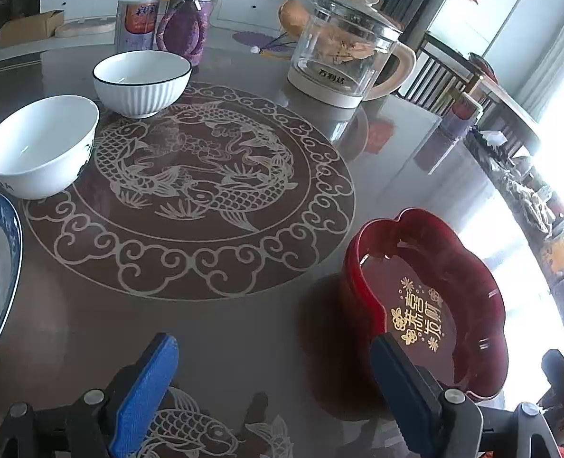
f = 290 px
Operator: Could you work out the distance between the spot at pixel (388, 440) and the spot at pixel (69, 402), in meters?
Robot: 0.227 m
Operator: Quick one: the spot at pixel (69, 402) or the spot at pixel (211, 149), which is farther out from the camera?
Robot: the spot at pixel (211, 149)
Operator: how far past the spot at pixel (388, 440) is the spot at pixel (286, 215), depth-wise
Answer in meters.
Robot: 0.102 m
